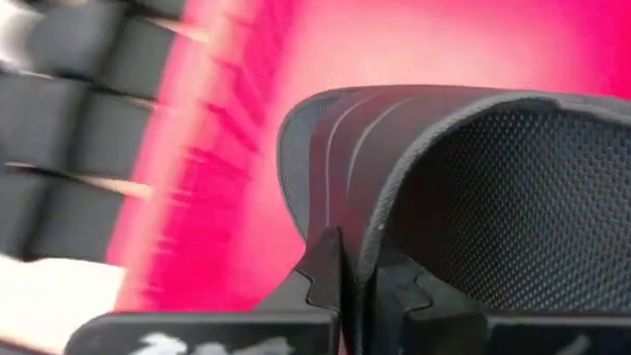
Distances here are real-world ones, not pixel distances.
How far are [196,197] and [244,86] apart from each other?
121 mm

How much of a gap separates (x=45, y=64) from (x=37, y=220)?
189 mm

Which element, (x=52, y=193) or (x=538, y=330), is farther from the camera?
(x=52, y=193)

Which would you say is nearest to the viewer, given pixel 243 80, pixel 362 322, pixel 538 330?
pixel 538 330

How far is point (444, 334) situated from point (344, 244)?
4.8cm

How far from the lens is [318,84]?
1.395 ft

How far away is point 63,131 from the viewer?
0.397 meters

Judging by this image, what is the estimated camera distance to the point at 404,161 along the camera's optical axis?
0.253 feet

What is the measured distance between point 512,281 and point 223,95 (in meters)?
0.265

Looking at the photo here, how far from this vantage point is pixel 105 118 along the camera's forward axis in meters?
0.424

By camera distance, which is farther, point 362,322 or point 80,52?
point 80,52

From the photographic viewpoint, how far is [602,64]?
0.371 m

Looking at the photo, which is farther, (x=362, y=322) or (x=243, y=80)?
(x=243, y=80)

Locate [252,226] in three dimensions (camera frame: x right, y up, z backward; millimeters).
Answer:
(-75, -59, -406)

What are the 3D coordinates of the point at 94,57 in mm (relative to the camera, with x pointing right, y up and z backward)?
(-264, 143, -404)

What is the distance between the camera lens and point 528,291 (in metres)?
0.119

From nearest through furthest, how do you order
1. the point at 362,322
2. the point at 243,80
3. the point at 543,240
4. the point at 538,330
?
the point at 538,330 → the point at 362,322 → the point at 543,240 → the point at 243,80

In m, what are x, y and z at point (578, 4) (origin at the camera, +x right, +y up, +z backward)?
(0.292, 0.192, -0.384)

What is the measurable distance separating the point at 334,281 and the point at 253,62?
12.75 inches

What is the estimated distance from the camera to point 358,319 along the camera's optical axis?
0.080m

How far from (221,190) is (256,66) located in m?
0.137

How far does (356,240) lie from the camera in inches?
3.37

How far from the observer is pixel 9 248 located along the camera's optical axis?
1.296 ft
